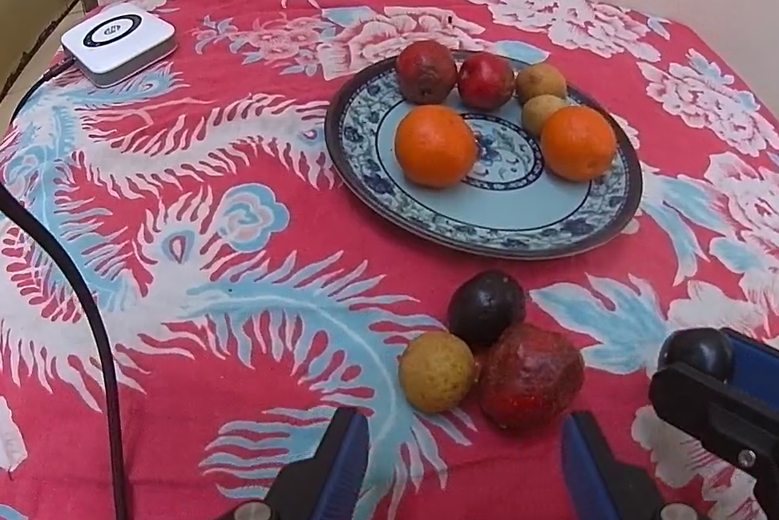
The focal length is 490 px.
(1) In the OpenGL convention, where the camera looks down the negative z axis, which object has a z value nearer to zero, the small yellow fruit at column 434, row 367 or the tan fruit at column 537, row 109?
Solution: the small yellow fruit
(2) Would the tan fruit at column 537, row 109 sit on the right once the photo is rotated through 180 degrees?
Solution: no
(3) Which side should I shove the tan fruit at column 537, row 109 from, right or left, so it slides out of the frame across the closer side edge?
Solution: left
